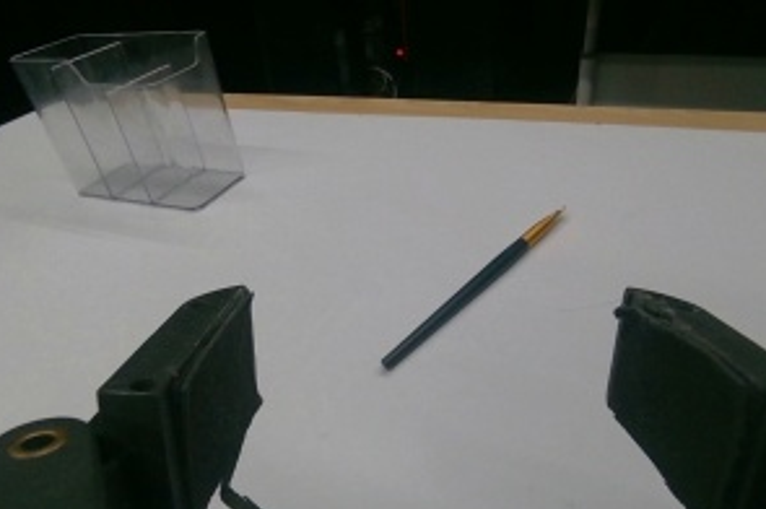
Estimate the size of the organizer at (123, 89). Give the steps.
Actual span: about 12.5 cm
Edge pixels: (105, 35), (151, 203)
Span in pixels = sqrt((151 - 105)^2 + (203 - 35)^2) = 174 px
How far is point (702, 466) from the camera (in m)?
0.079
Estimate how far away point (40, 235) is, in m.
0.384
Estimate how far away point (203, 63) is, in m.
0.361
